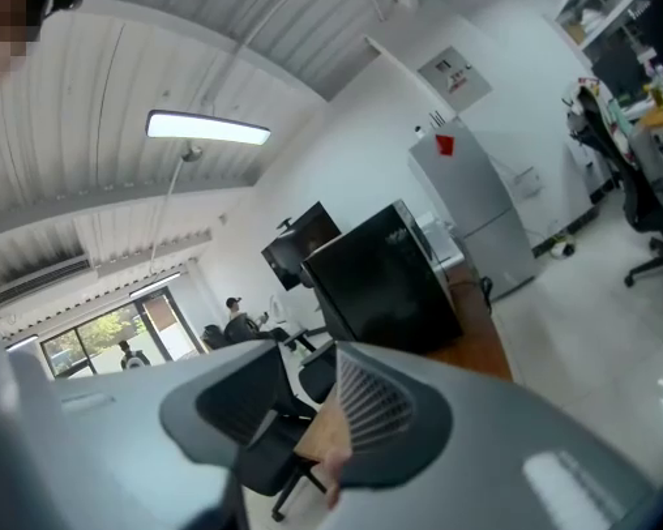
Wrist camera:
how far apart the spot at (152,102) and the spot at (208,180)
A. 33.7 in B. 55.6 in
B
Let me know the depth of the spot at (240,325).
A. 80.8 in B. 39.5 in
B
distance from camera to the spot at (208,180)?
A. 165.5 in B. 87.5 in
B
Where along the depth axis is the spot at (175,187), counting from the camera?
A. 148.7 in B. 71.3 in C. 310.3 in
B
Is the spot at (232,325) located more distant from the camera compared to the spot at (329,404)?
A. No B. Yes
B
